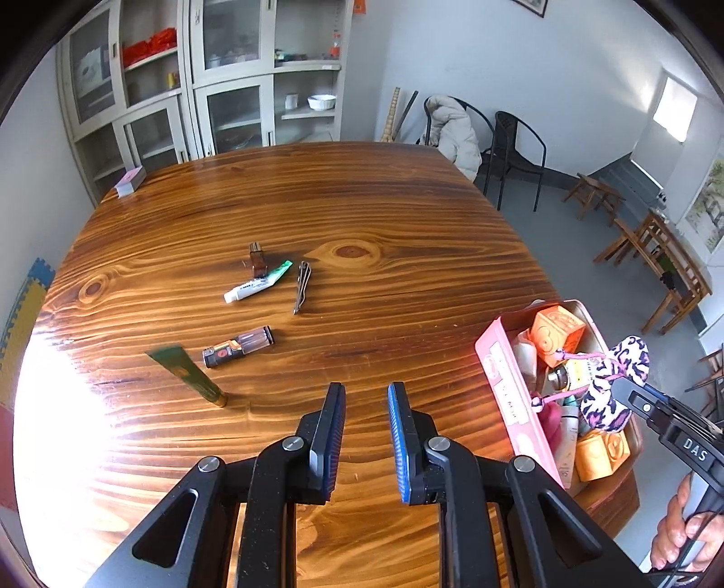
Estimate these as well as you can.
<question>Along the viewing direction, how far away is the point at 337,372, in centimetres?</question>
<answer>28.2</answer>
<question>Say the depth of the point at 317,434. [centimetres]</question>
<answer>7.8</answer>
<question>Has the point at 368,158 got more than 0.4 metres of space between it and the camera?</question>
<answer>yes</answer>
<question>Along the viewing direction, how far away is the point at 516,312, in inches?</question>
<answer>11.2</answer>
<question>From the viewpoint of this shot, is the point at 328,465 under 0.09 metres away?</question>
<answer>yes</answer>
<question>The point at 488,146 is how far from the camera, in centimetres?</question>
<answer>185.6</answer>
